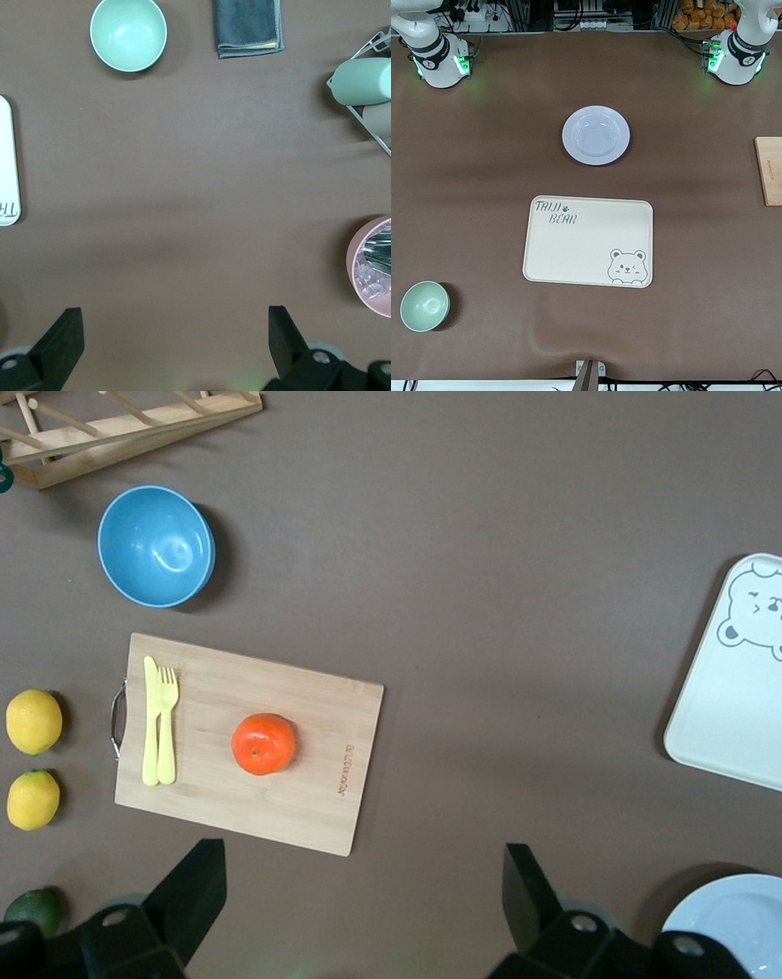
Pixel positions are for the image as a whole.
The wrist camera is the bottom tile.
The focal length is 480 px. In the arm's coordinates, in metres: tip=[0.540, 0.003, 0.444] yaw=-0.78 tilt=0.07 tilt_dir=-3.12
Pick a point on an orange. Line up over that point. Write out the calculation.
Orange: pixel (265, 744)
Going straight down, the gripper lands at: (404, 690)
Gap right in the image ~ -0.162 m
Gap up in the image ~ -0.053 m
Image right, in the arm's axes = (cos(yaw), sin(yaw)) = (cos(-0.78), sin(-0.78)) = (0.711, -0.703)
Image up, in the arm's axes = (-sin(yaw), cos(yaw)) = (0.703, 0.711)
Move = gap right * image right + gap up * image up = -0.162 * (0.711, -0.703) + (-0.053) * (0.703, 0.711) = (-0.152, 0.076) m
Goal = tip + move = (0.540, 0.003) + (-0.152, 0.076) = (0.388, 0.079) m
Distance to move = sqrt((-0.152)**2 + 0.076**2) = 0.170 m
Already lined up (within 0.02 m)? 0.170 >= 0.02, so no
